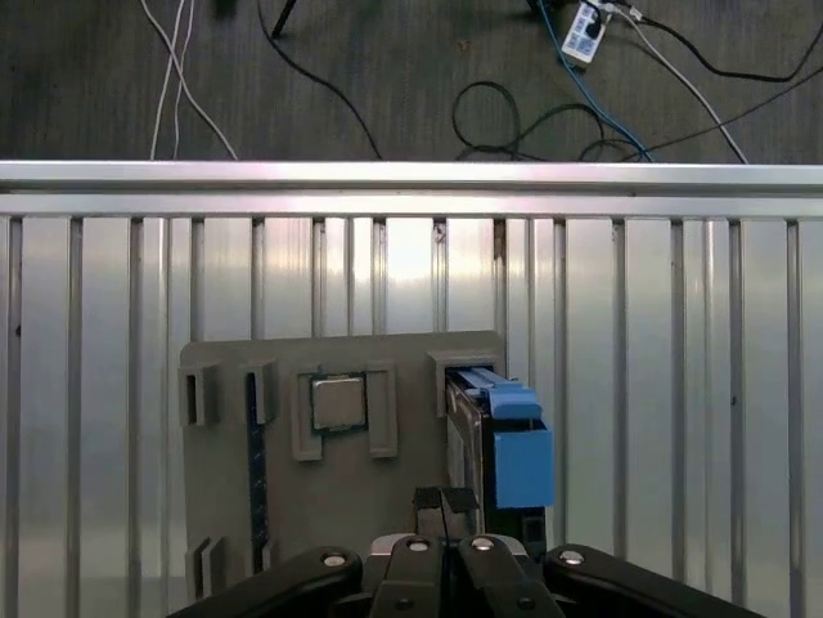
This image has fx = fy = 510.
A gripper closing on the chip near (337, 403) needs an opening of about 0.032 m.
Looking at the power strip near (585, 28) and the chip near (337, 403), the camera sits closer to the chip.
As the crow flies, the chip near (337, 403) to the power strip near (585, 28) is 1.214 m.
